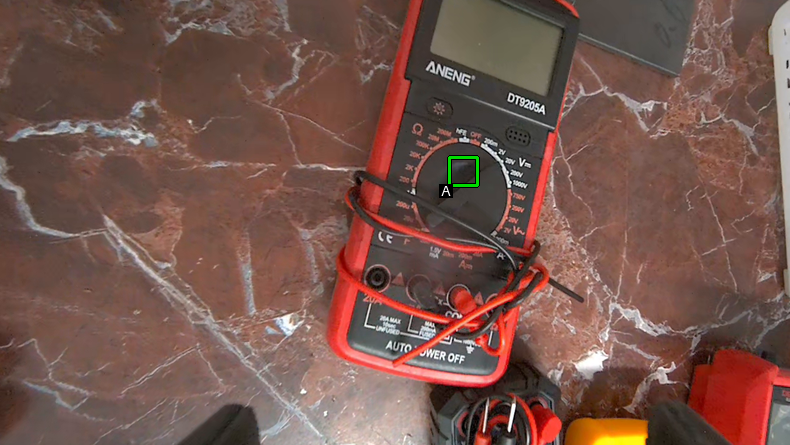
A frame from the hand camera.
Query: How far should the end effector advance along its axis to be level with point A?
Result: In the gripper's forward direction, the gap from the tips to point A measures 4.4 inches.
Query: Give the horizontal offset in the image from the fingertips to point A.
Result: In the left-right direction, point A is displaced from the claw by 0.2 inches right.
